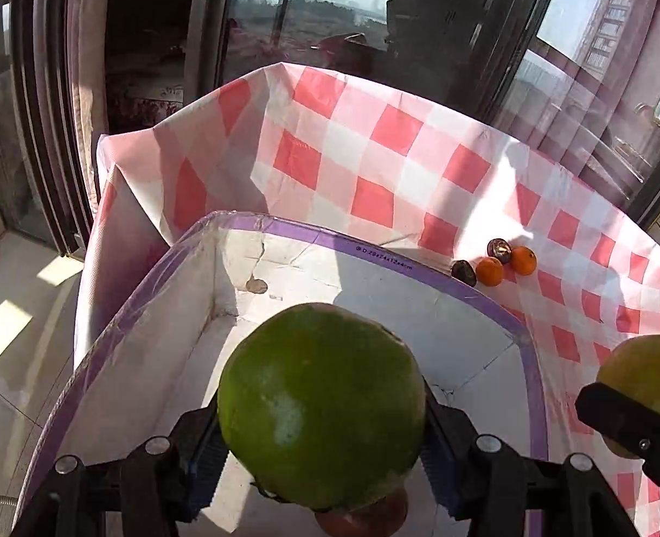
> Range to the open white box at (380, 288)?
0.242m.
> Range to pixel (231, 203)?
0.296m.
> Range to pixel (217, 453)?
0.079m.
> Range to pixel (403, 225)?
0.421m.
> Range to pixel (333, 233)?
0.221m.
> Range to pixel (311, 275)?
0.249m.
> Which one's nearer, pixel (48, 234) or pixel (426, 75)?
Pixel (426, 75).
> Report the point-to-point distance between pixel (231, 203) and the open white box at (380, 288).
0.157m.
